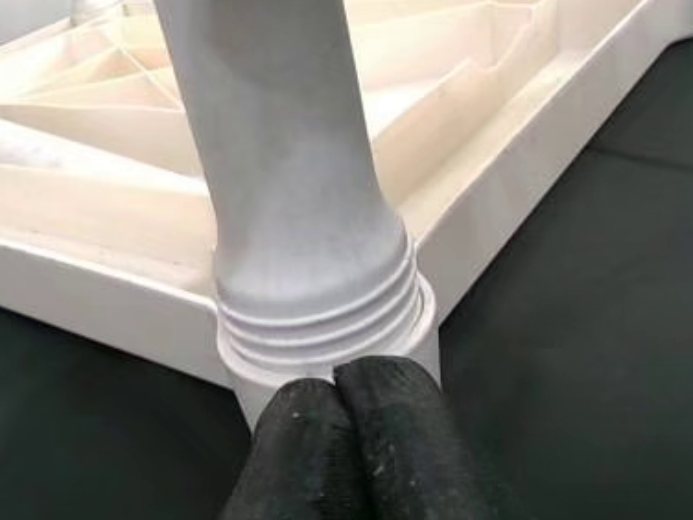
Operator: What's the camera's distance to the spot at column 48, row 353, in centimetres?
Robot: about 22.2 centimetres
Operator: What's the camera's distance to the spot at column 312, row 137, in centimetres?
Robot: about 11.9 centimetres
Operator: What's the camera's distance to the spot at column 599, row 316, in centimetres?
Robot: about 20.0 centimetres
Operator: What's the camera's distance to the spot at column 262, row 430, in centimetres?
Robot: about 8.1 centimetres
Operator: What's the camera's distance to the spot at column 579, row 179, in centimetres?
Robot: about 26.1 centimetres
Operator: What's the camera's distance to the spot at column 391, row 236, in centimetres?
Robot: about 13.6 centimetres
